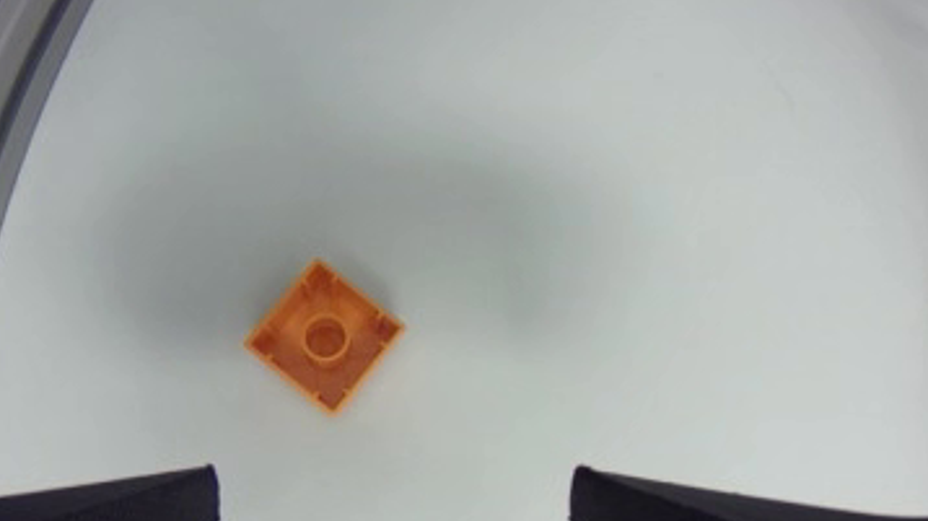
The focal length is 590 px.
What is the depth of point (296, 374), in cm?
16.1
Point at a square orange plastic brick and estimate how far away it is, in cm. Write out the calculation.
Location: (325, 335)
Endpoints: (280, 300), (369, 372)
Apparent size = √((369 − 280)² + (372 − 300)²) = 114 px
Actual size ≈ 3.2 cm
Depth = focal length × actual size / apparent size = 590 × 3.2 / 114 = 16.6 cm
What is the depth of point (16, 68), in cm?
16.3
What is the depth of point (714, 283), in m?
0.195
